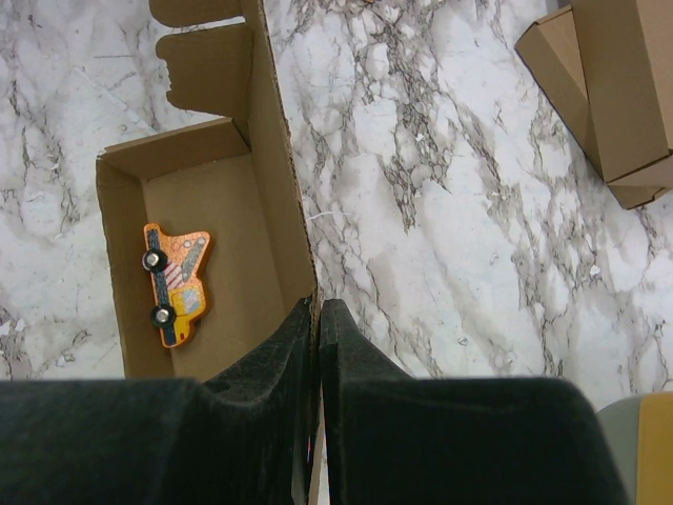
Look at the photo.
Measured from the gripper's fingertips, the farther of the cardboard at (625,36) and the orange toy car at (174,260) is the cardboard.
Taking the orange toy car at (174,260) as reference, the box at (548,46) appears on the right side in the photo.
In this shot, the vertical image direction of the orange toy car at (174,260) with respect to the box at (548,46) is down.
